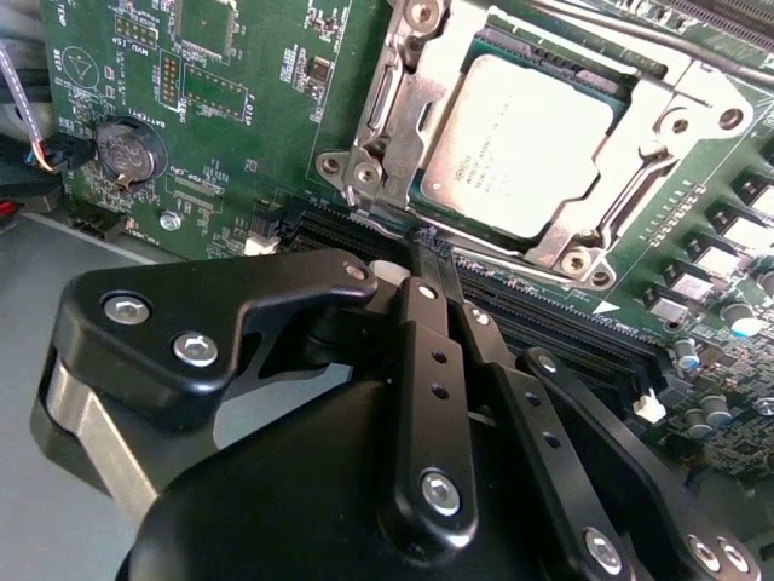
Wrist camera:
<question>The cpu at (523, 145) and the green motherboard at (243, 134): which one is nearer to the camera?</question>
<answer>That's the cpu.</answer>
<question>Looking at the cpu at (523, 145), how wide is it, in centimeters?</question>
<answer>About 4 cm, judging by the image.</answer>
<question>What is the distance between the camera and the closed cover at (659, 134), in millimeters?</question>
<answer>The closed cover at (659, 134) sits about 121 mm away.</answer>
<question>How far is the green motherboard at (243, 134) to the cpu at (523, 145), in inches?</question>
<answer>I'd say 3 in.</answer>
